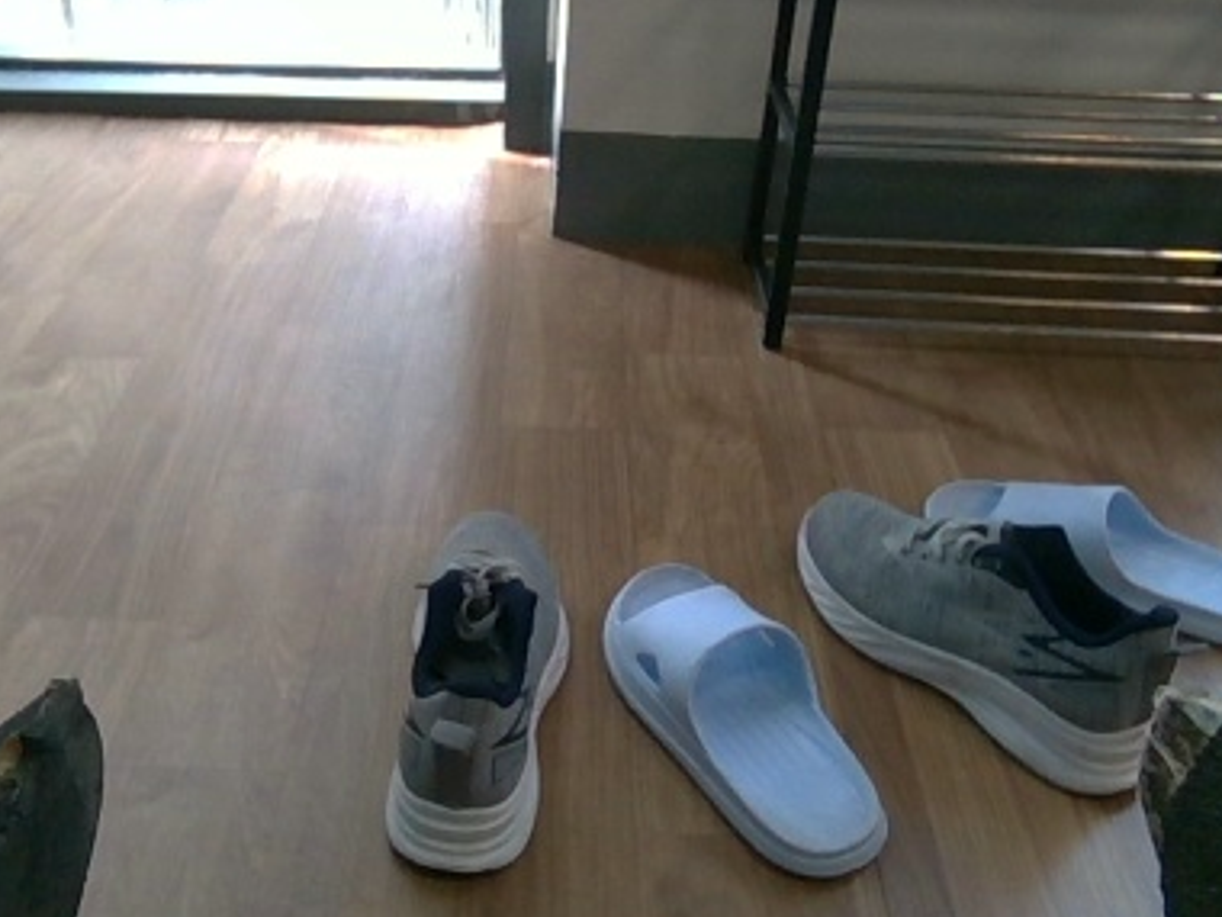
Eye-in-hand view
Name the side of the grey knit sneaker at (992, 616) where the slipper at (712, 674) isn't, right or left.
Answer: Right.
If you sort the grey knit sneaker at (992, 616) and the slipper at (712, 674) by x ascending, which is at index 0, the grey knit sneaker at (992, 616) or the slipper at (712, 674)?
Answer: The slipper.
